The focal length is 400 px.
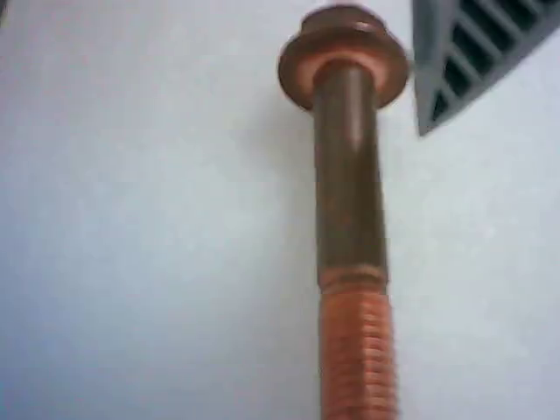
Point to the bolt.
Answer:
[350,220]

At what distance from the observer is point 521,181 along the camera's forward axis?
120 mm

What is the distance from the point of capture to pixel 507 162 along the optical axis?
11.9cm
